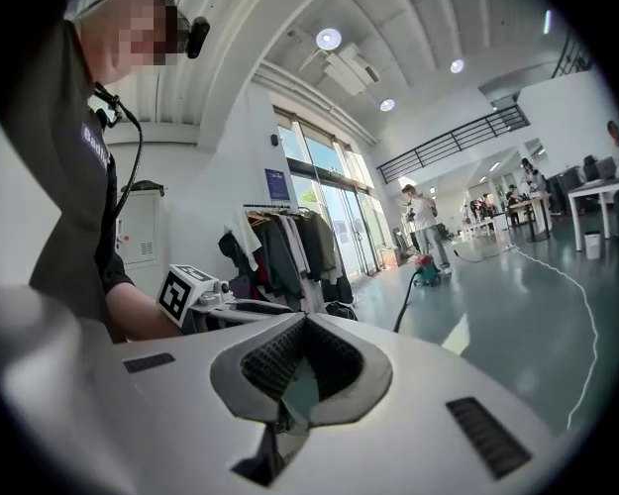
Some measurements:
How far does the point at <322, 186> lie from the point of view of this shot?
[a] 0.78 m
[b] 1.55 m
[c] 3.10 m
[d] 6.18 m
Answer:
c
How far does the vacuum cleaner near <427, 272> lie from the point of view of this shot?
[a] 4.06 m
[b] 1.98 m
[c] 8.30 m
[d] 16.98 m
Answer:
b
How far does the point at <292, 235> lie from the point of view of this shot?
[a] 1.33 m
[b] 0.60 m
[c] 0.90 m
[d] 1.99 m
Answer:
a
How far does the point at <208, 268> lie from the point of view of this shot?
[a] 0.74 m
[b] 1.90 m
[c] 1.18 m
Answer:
c
